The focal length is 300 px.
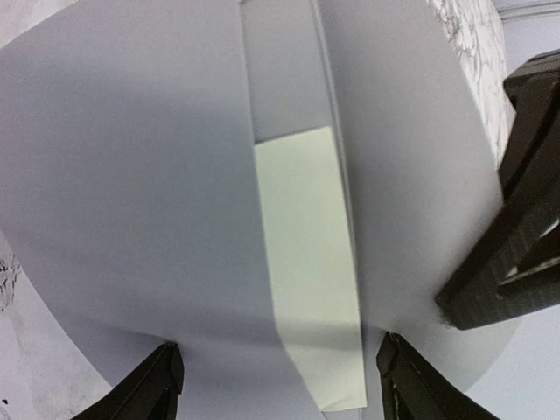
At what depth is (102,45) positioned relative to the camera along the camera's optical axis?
0.210 feet

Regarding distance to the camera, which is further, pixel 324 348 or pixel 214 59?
pixel 324 348

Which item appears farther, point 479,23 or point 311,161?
point 479,23

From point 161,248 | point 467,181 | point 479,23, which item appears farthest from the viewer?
point 479,23

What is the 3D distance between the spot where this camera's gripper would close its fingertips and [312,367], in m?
0.014

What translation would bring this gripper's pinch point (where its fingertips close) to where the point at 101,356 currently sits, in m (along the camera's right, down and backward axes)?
(-0.077, 0.014, -0.015)

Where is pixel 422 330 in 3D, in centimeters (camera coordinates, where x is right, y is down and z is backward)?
(4.5, 3.6, -7.8)

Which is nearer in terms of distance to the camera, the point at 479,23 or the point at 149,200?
the point at 149,200

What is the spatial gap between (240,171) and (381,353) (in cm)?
7.8

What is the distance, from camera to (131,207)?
7.8cm

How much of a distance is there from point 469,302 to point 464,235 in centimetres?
1.8

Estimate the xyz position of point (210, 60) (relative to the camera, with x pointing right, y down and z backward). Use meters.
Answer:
(-0.015, -0.034, -0.064)

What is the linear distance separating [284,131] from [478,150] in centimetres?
4.6

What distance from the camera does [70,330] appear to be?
0.345ft

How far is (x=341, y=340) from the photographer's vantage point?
0.295ft

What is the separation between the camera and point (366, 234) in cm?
7.6

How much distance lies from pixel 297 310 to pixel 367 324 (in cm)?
2.3

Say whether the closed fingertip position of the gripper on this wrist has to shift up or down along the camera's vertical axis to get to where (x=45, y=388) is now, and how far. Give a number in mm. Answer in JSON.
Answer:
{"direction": "down", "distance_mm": 35}

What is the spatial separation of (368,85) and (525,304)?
73mm

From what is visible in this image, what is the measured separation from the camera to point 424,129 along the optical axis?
6.1cm

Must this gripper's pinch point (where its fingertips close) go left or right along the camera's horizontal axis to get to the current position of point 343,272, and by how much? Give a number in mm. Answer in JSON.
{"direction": "right", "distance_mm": 18}

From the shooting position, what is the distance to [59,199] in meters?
0.081

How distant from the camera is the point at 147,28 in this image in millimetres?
61

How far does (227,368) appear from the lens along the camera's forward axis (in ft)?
0.323

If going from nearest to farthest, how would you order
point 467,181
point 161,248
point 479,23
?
1. point 467,181
2. point 161,248
3. point 479,23

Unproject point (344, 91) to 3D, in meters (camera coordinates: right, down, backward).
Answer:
(0.016, -0.027, -0.065)
